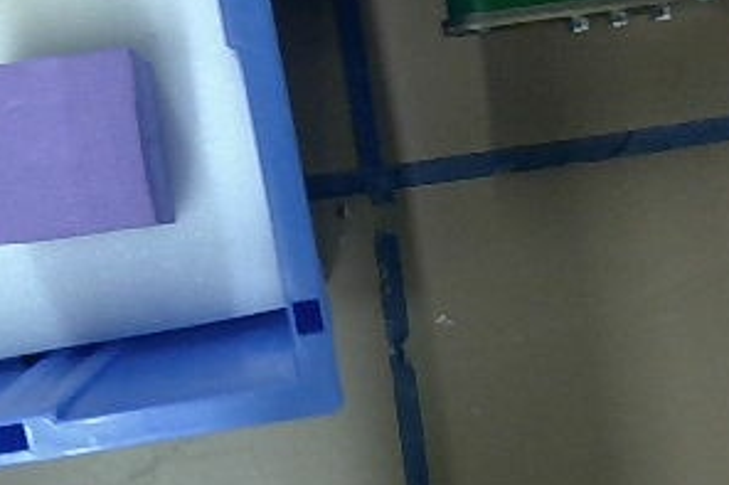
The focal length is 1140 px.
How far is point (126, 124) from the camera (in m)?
0.393
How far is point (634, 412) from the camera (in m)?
0.482
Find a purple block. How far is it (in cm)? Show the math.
Position in the image: (60, 129)
Edge pixels: (50, 58), (77, 236)
Apparent size = sqrt((77 - 50)^2 + (236 - 58)^2) = 180 px
Real size: about 6.1 cm
Distance = focal length * real size / apparent size = 1140 * 6.1 / 180 = 38.6 cm
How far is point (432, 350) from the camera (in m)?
0.480
